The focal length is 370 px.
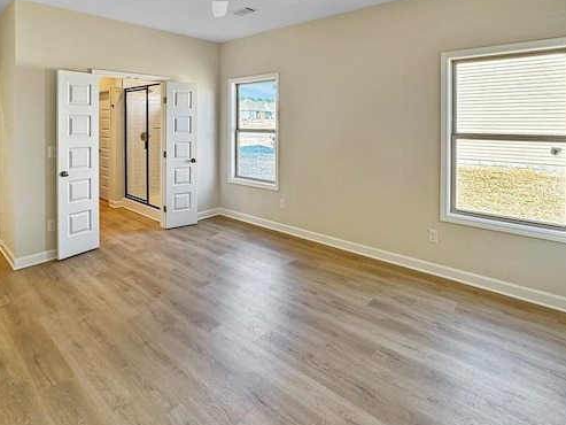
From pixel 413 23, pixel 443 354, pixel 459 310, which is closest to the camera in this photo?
pixel 443 354

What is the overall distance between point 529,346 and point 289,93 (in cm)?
379

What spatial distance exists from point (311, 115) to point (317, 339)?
3.05m

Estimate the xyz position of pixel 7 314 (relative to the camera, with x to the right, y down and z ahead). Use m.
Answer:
(-2.25, 0.83, 2.84)

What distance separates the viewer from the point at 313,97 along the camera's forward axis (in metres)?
4.76

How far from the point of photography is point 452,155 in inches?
149

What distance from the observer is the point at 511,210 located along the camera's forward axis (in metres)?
3.55

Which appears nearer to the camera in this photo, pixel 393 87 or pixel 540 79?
pixel 540 79

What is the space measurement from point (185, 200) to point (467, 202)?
12.4 feet

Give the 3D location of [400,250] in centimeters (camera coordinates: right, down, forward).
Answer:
(128, 42, 422)

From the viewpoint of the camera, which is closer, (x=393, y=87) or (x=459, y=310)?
(x=459, y=310)

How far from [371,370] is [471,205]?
2179 millimetres

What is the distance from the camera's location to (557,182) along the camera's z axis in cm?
329

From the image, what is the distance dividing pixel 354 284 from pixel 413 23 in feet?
8.89

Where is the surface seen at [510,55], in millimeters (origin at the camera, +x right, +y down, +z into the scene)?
(1987, -1385, 3390)

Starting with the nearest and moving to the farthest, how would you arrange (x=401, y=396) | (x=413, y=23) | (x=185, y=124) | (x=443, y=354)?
1. (x=401, y=396)
2. (x=443, y=354)
3. (x=413, y=23)
4. (x=185, y=124)

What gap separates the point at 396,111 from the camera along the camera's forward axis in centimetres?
406

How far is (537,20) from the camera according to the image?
3.19 metres

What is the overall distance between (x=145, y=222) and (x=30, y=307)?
2962 millimetres

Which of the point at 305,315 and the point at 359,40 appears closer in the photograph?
the point at 305,315

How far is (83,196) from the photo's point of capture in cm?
424

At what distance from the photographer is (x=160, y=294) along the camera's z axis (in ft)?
10.8

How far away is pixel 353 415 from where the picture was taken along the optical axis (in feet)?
6.53
